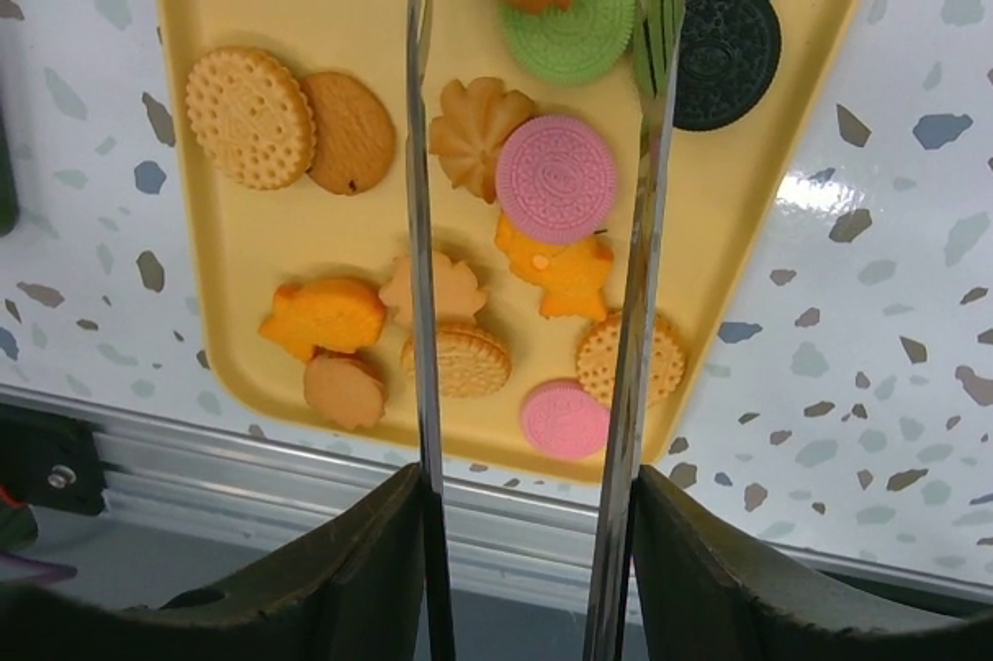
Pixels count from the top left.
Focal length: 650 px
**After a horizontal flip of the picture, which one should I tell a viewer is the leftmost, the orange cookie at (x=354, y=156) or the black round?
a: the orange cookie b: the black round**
b

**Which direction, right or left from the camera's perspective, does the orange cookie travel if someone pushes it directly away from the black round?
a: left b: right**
a

